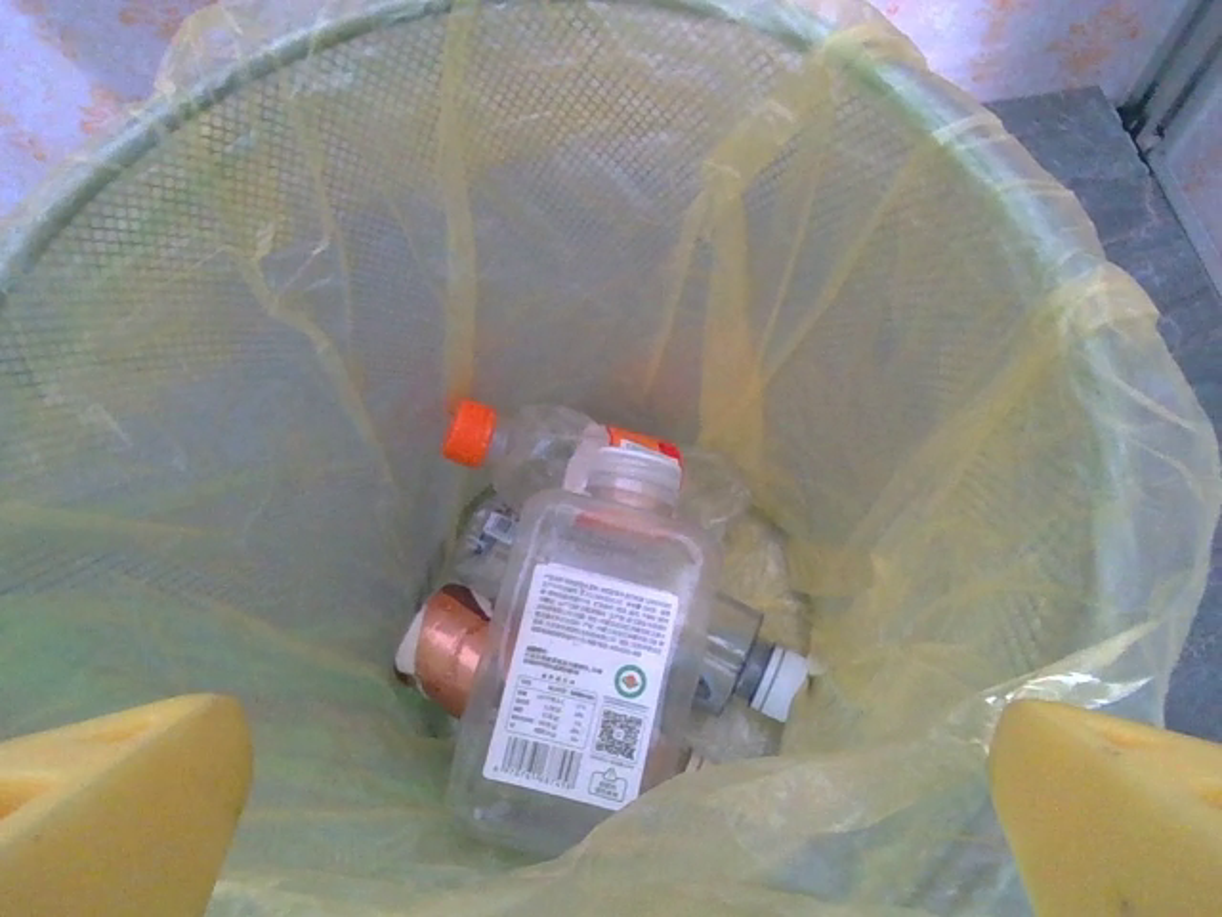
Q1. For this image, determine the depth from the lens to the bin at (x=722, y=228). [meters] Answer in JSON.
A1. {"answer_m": 0.252}

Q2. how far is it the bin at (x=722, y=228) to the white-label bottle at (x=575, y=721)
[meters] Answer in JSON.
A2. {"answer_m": 0.188}

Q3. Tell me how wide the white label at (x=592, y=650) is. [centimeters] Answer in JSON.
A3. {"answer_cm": 5.7}

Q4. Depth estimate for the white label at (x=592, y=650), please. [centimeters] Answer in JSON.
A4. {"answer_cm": 28.5}

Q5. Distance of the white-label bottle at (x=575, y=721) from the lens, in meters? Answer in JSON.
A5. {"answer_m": 0.283}

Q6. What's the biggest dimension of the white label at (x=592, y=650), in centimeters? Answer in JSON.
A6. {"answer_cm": 8.4}

